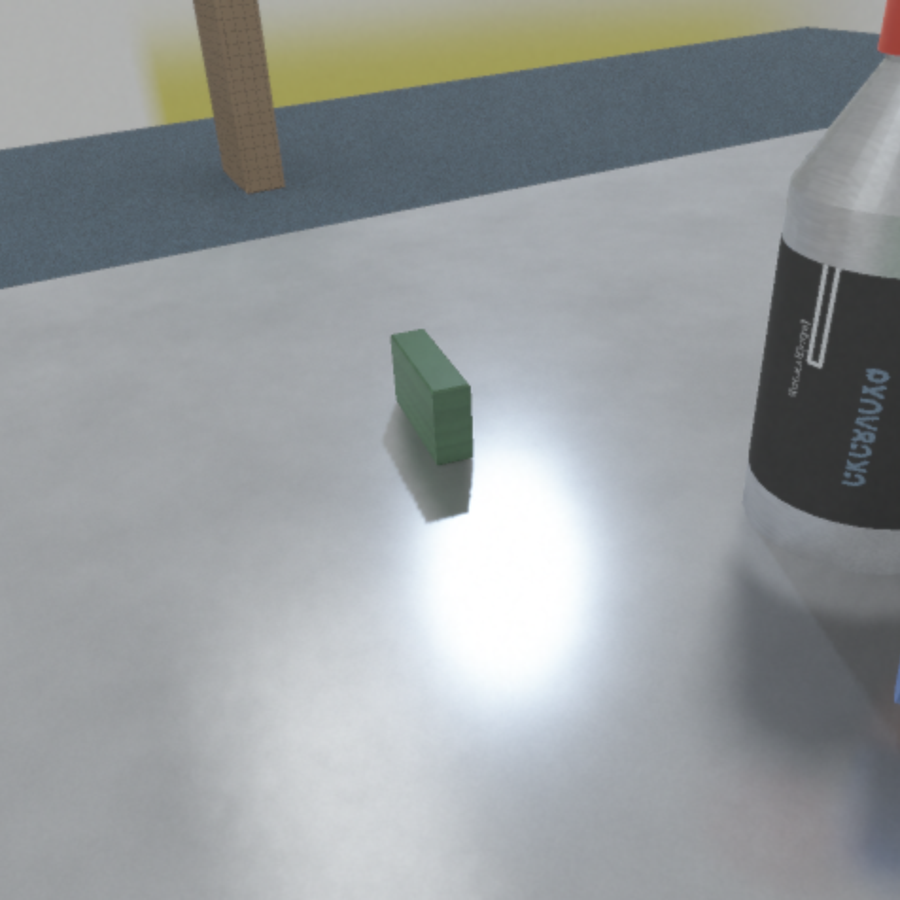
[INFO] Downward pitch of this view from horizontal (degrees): 31
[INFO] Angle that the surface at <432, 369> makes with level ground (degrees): 1
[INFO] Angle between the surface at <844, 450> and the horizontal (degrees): 90
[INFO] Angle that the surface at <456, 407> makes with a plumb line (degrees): 0
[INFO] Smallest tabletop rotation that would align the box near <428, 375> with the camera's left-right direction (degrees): 71
